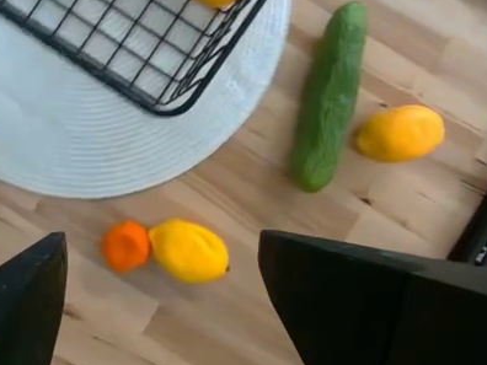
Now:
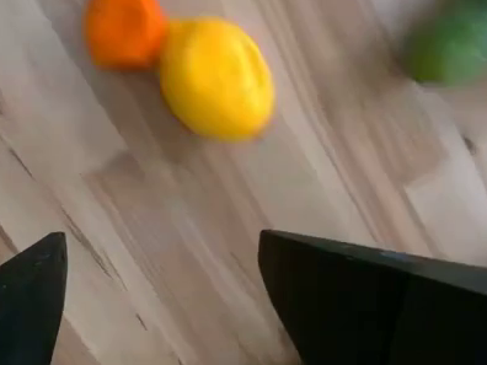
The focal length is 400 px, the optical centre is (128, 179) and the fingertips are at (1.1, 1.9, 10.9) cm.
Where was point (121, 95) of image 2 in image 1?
[146, 278]
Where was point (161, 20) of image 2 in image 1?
[144, 238]
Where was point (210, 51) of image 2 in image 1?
[177, 243]
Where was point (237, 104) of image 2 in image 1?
[206, 263]
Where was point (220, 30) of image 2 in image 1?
[177, 229]
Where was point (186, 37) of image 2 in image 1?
[161, 239]
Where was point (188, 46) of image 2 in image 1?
[165, 243]
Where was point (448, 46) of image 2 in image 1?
[307, 166]
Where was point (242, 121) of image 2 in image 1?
[214, 270]
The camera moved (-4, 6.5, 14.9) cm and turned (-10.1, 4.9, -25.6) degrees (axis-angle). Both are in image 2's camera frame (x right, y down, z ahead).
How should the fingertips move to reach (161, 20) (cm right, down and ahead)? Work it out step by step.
Same point in image 1: (144, 238)
Lens distortion: small
With the camera's turn undone = (144, 238) rotated by (10.1, -4.9, 25.6) degrees = (99, 163)
Parallax in y = 163 - 20 = 143 px
Pixels from centre = 163 - 179 = -16 px
Depth = (focal length * move down - pixels from centre * move ahead) / parallax = (400 * 6.5 - (-16) * 14.9) / 143 = (2600 - (-238.4)) / 143 = 2838.4 / 143 = 19.8 cm
Right of the camera = (x - centre x) * depth / focal length = (161 - 128) * 19.8 / 400 = 1.6 cm
Down from the camera = (y - centre y) * depth / focal length = (20 - 179) * 19.8 / 400 = -7.9 cm
From the fingertips = (right, down, depth) - fingertips = (1.6, -7.9, 19.8) - (1.1, 1.9, 10.9) = (0.5, -9.8, 8.9) cm
Between the fingers? no
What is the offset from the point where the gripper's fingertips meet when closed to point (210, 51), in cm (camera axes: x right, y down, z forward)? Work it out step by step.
Same point in image 1: (177, 243)
Lens distortion: small
With the camera's turn undone = (177, 243) rotated by (10.1, -4.9, 25.6) degrees = (127, 181)
Parallax in y = 181 - 51 = 130 px
Pixels from centre = 181 - 179 = 2 px
Depth = (focal length * move down - pixels from centre * move ahead) / parallax = (400 * 6.5 - 2 * 14.9) / 130 = (2600 - 29.8) / 130 = 2570.2 / 130 = 19.8 cm
Right of the camera = (x - centre x) * depth / focal length = (210 - 128) * 19.8 / 400 = 4.1 cm
Down from the camera = (y - centre y) * depth / focal length = (51 - 179) * 19.8 / 400 = -6.3 cm
From the fingertips = (right, down, depth) - fingertips = (4.1, -6.3, 19.8) - (1.1, 1.9, 10.9) = (3.0, -8.2, 8.9) cm
Between the fingers? no
